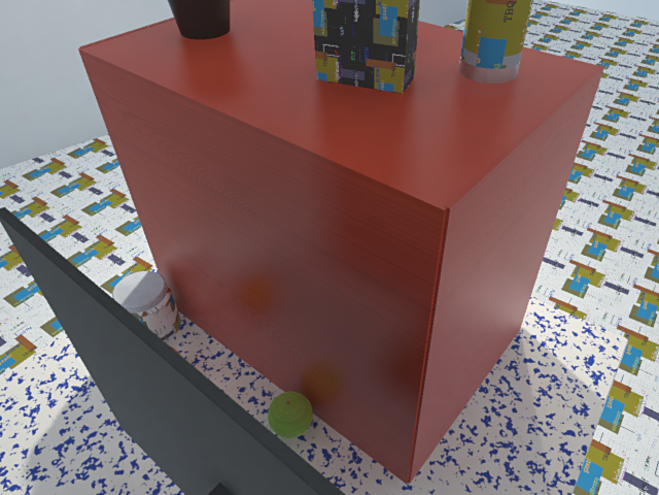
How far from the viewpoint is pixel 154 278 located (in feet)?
2.659

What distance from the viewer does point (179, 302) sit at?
85.9cm

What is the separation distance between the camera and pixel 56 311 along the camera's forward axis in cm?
48.3

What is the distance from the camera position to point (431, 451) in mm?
676

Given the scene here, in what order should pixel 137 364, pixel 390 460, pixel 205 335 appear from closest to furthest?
pixel 137 364 < pixel 390 460 < pixel 205 335

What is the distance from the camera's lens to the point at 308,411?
68.7 centimetres

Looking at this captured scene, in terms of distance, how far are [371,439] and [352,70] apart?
440mm

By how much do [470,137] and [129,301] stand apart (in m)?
0.563

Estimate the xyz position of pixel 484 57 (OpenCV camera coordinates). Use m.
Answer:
(0.152, -0.186, 0.500)

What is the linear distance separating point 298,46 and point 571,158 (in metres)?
0.347

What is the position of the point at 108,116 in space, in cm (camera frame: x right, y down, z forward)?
(-27.1, -16.2, 65.4)

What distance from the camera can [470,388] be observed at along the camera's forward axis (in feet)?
2.298

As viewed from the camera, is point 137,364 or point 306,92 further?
point 306,92

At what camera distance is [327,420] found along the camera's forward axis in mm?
710

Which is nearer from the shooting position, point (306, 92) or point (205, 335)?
point (306, 92)

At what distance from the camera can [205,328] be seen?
0.843 meters

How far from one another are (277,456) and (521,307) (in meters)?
0.585

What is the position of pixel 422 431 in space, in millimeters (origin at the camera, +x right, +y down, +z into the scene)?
(106, 210, 586)

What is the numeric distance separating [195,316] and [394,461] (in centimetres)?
39.2

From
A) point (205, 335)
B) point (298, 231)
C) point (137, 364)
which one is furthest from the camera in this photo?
point (205, 335)

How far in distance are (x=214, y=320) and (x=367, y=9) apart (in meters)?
0.506

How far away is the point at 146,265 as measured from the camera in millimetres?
2115
